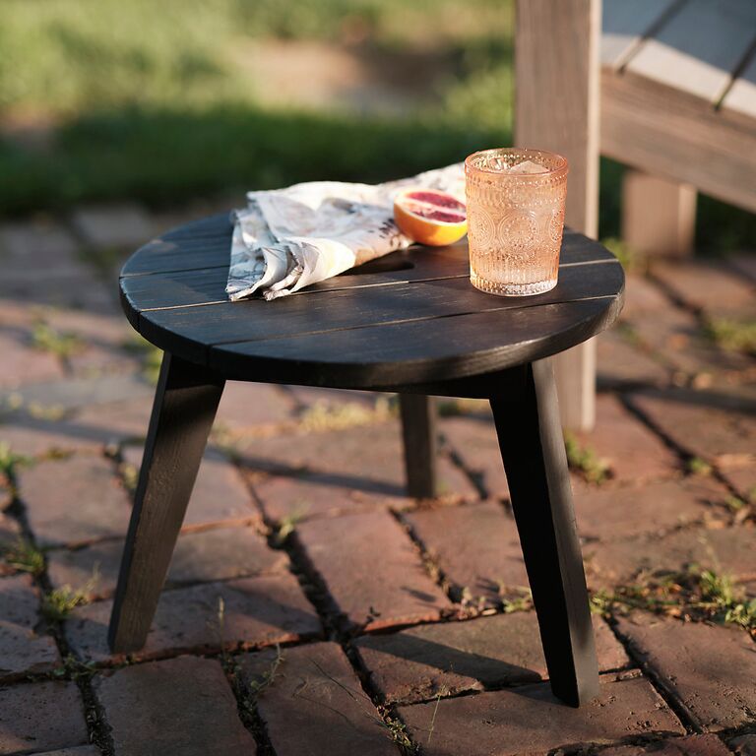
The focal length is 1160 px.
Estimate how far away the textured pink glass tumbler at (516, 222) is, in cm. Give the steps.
Endpoints: (516, 148), (516, 297)
True size ≈ 22.0 cm
Apparent size = 297 − 148 = 149 px
Depth = focal length × true size ÷ apparent size = 1160 × 22.0 ÷ 149 = 171.3 cm
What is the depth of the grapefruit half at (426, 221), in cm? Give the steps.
Endpoints: (394, 217), (466, 217)
True size ≈ 12.1 cm
Apparent size = 466 − 394 = 72 px
Depth = focal length × true size ÷ apparent size = 1160 × 12.1 ÷ 72 = 194.9 cm
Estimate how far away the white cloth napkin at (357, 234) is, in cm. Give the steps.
Endpoints: (231, 243), (464, 202)
True size ≈ 39.4 cm
Apparent size = √((464 − 231)² + (243 − 202)²) = 237 px
Depth = focal length × true size ÷ apparent size = 1160 × 39.4 ÷ 237 = 192.8 cm
